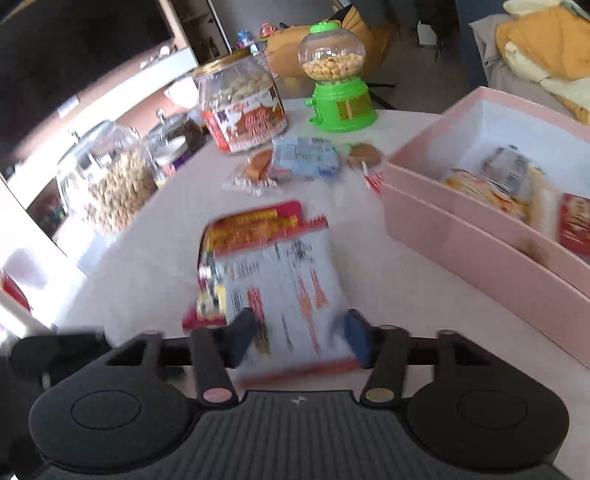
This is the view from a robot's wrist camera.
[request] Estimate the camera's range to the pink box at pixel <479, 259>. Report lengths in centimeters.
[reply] 13.9 cm
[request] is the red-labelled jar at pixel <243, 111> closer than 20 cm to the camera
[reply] no
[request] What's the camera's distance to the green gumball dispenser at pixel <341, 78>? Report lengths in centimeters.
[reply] 29.2 cm
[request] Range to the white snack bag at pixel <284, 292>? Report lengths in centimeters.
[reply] 13.8 cm
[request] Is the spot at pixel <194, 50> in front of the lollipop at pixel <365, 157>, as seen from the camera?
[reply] no
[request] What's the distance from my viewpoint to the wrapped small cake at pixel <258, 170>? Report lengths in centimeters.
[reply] 28.4 cm
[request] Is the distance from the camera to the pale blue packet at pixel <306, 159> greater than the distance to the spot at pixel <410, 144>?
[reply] yes
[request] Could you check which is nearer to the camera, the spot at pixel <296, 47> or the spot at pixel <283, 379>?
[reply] the spot at pixel <283, 379>
